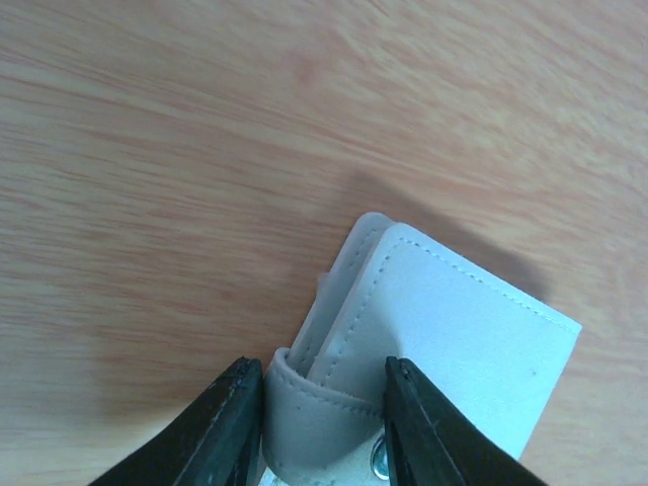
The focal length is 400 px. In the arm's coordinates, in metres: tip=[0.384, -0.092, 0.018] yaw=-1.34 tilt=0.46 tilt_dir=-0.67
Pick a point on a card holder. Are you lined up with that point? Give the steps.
Card holder: pixel (399, 296)
Spot straight below the gripper: (323, 380)
Gap right in the image ≈ 0.016 m
Gap up in the image ≈ 0.021 m
Image right, in the arm's axes = (cos(yaw), sin(yaw)) = (cos(-1.34), sin(-1.34)) = (0.229, -0.973)
Image up, in the arm's axes = (-sin(yaw), cos(yaw)) = (0.973, 0.229)
Move = gap right × image right + gap up × image up = 0.016 × (0.229, -0.973) + 0.021 × (0.973, 0.229) = (0.024, -0.011) m
Goal = tip + move = (0.384, -0.092) + (0.024, -0.011) = (0.408, -0.103) m
Length of the move = √(0.024² + (-0.011)²) = 0.026 m
Lined up (within 0.02 m)? 0.026 ≥ 0.02, so no
